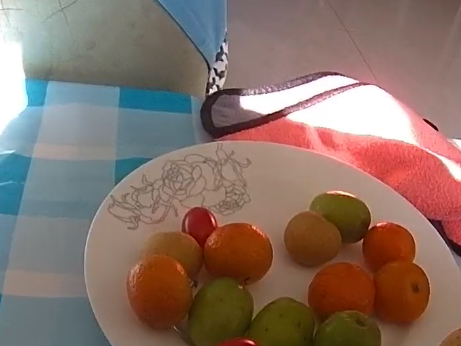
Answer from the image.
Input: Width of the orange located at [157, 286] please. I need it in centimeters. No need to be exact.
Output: Maybe 3 cm.
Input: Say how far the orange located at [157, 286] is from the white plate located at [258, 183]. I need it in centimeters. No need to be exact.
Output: That's roughly 13 cm.
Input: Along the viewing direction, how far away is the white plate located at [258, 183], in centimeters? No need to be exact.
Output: 32 cm.
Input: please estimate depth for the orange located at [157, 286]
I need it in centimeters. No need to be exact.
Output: The depth is 21 cm.
